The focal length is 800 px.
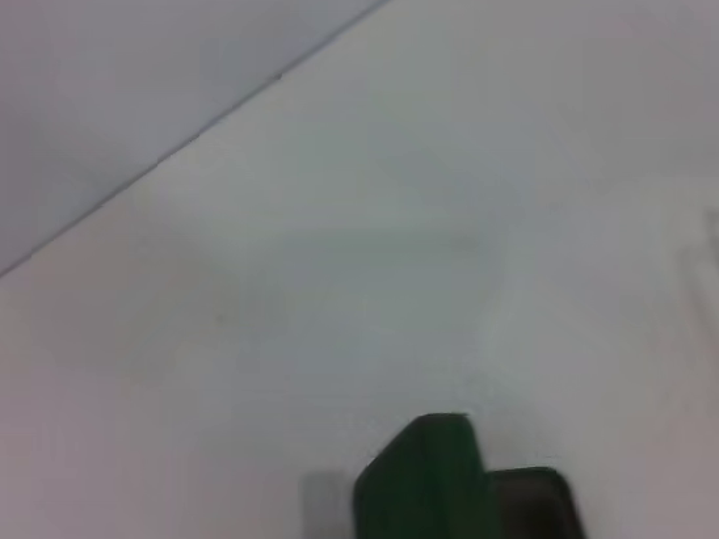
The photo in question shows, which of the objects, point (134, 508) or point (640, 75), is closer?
point (134, 508)

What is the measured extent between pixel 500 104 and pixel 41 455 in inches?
10.55

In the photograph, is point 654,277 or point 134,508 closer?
point 134,508

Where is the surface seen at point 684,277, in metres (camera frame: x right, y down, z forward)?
(0.145, 0.004, 0.359)

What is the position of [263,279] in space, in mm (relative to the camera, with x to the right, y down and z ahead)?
(-41, 4, 335)

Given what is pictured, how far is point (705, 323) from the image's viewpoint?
346 millimetres

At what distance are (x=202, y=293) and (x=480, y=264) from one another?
0.121 m

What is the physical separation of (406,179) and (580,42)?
145mm

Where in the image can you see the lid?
(423, 492)

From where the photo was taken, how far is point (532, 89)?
1.367 feet

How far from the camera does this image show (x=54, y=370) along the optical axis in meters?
0.304

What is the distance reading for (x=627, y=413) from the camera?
0.318 m

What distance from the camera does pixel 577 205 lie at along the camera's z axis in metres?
0.377

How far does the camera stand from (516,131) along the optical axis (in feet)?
1.307

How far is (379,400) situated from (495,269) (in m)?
0.083

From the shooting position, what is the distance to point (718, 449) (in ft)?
1.030

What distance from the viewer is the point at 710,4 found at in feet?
1.551
